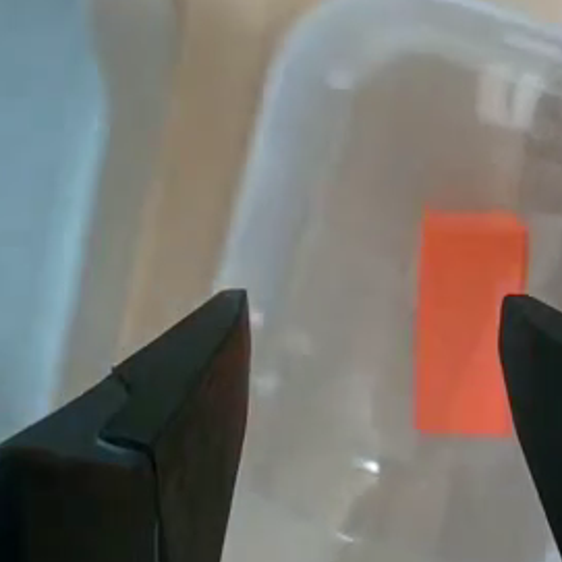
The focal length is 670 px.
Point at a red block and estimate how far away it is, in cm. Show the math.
Location: (469, 324)
Edge pixels: (462, 434), (476, 213)
Apparent span = sqrt((476 - 462)**2 + (434 - 213)**2) = 221 px
Physical span ~ 6.4 cm
Depth = focal length * physical span / apparent span = 670 * 6.4 / 221 = 19.4 cm
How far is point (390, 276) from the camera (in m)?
0.226
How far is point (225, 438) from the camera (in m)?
0.087
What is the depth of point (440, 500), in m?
0.243
